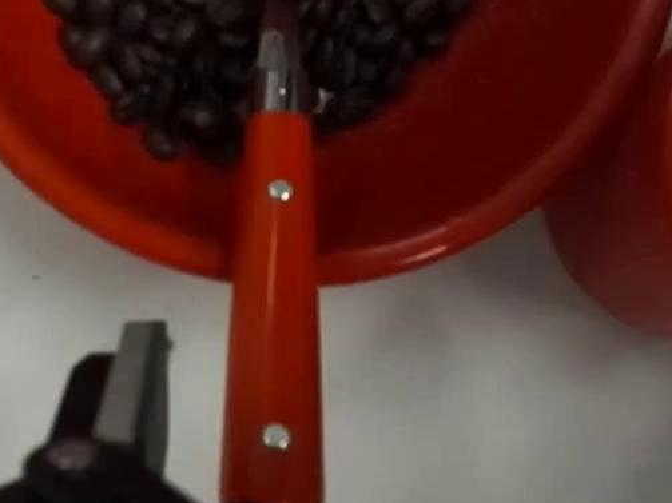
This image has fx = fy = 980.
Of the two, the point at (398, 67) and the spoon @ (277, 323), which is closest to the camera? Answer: The spoon @ (277, 323)
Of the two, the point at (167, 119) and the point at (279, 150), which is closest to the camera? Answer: The point at (279, 150)
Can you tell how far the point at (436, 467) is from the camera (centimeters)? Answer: Approximately 25.3cm
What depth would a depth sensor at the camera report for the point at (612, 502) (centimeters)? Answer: Approximately 25.9cm
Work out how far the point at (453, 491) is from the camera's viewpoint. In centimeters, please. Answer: Approximately 25.4cm
